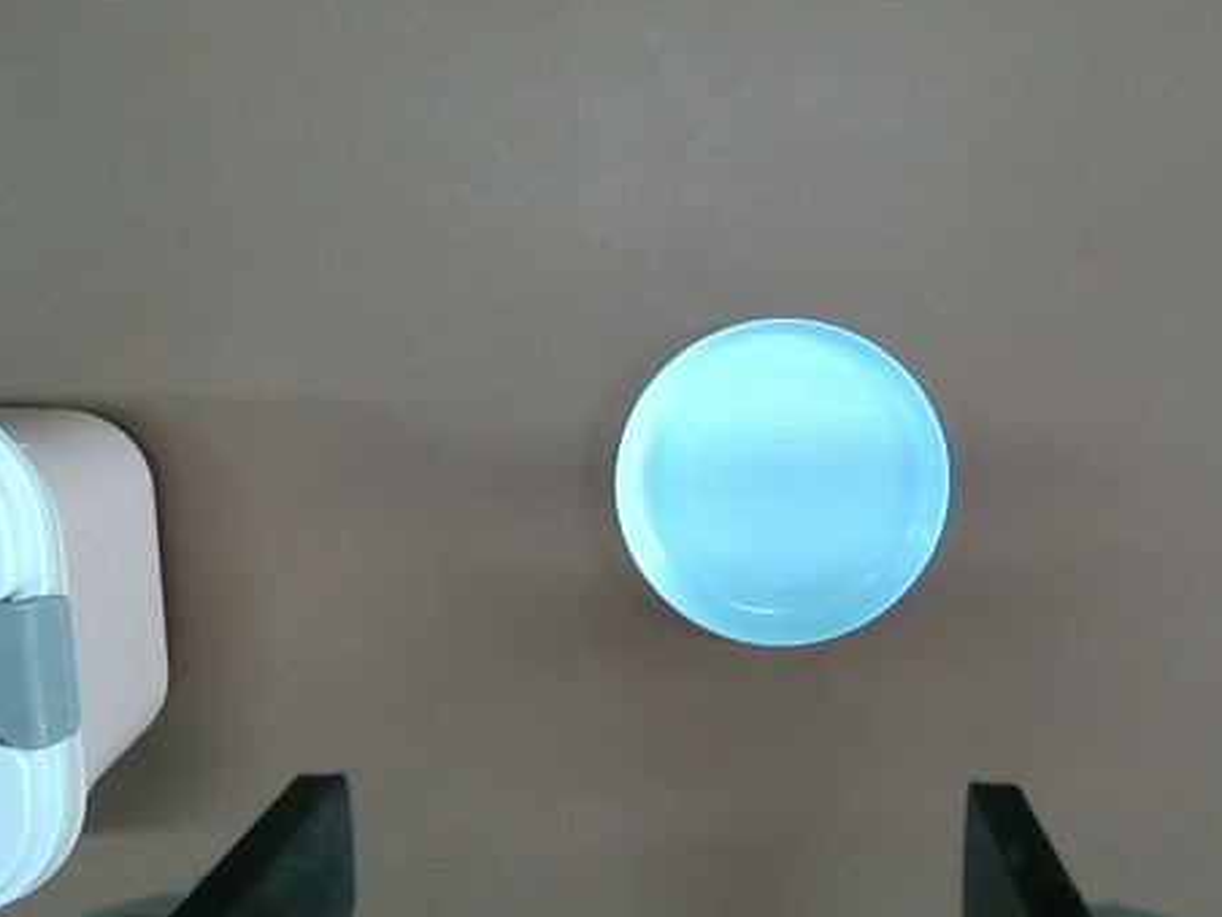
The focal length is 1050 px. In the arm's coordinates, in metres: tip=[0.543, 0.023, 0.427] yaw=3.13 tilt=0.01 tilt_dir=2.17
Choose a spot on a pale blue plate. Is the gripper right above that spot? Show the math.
Pale blue plate: at (779, 463)
Going straight down, the gripper lands at: (705, 439)
Gap right in the picture ≈ 0.041 m
Gap up in the picture ≈ -0.015 m
Picture right, in the arm's axes = (cos(yaw), sin(yaw)) = (cos(3.13), sin(3.13)) = (-1.000, 0.012)
Picture up, in the arm's axes = (-sin(yaw), cos(yaw)) = (-0.012, -1.000)
Move = gap right · picture right + gap up · picture up = 0.041 · (-1.000, 0.012) + (-0.015) · (-0.012, -1.000) = (-0.041, 0.015) m
Target = tip + move = (0.543, 0.023) + (-0.041, 0.015) = (0.502, 0.038) m
Distance to move = √((-0.041)² + 0.015²) = 0.044 m
Lined up (within 0.02 m)? 0.044 ≥ 0.02, so no
